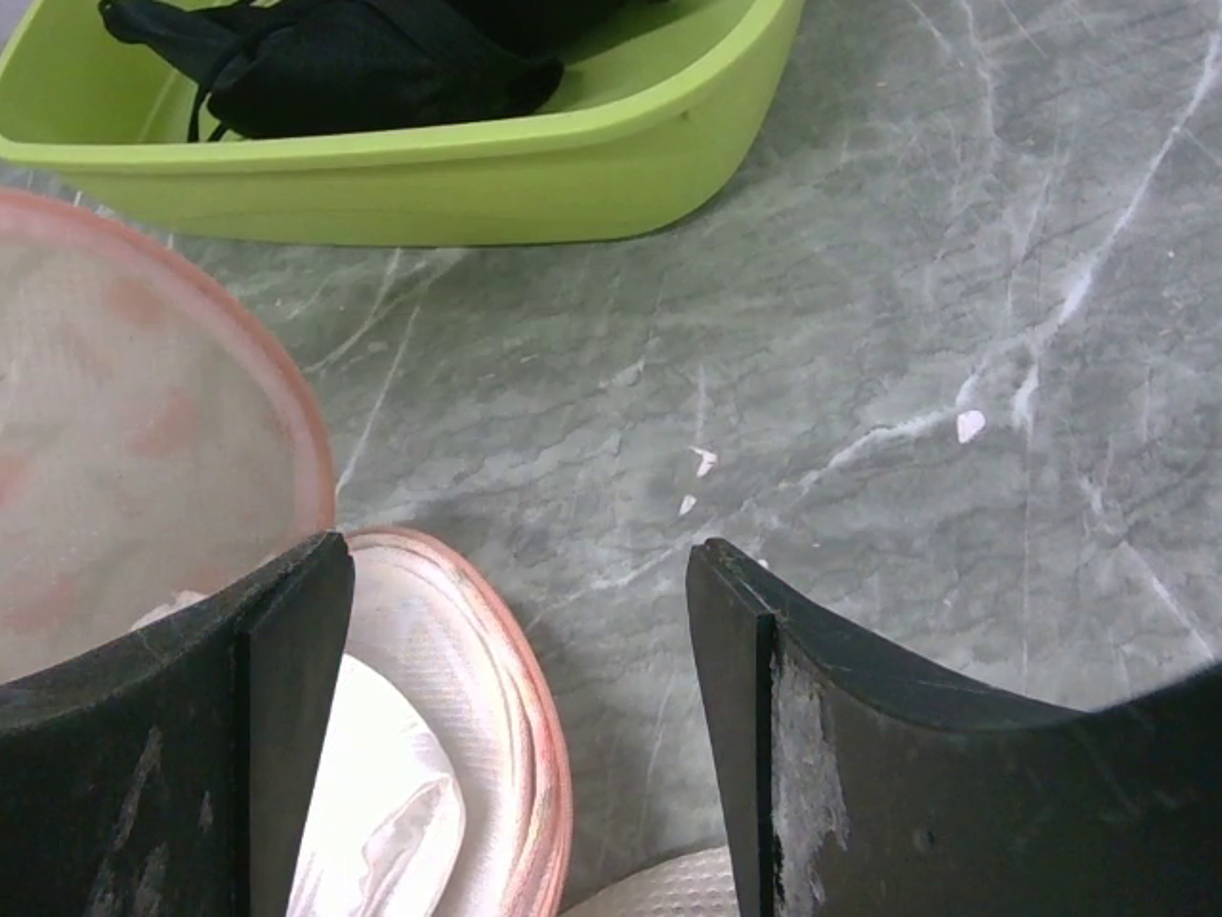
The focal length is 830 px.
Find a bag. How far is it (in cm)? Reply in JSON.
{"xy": [306, 67], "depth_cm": 30.3}
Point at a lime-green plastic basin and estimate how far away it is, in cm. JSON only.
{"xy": [592, 170], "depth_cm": 25.9}
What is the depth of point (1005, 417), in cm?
24.1
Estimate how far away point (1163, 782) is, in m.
0.039
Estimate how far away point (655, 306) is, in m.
0.297
